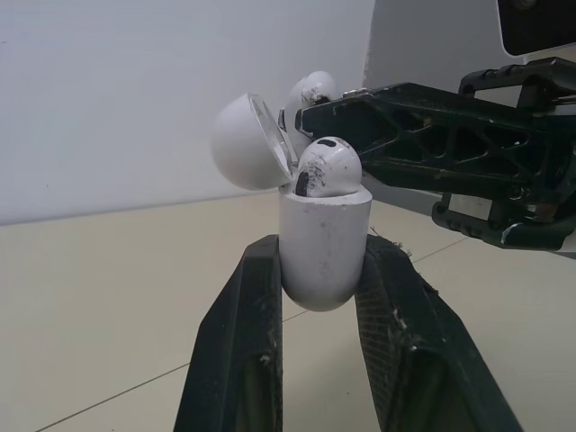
> Distance from the surface at column 517, row 190 to the surface at column 392, row 247? Round it.
2 inches.
> Distance from the earbud case @ column 323, row 226 to the surface at column 236, row 110? Round it.
1 inch.
> Distance from the surface at column 487, row 135 to the surface at column 102, row 411? Round it.
11 inches.
> Distance from the surface at column 555, row 154 to the surface at column 310, row 191? Round it.
3 inches.
> Farther one, the surface at column 487, row 135 or the earbud case @ column 323, row 226?
The surface at column 487, row 135.
> Guess how far the surface at column 555, row 154 is from the lens. Round it.
4 inches.
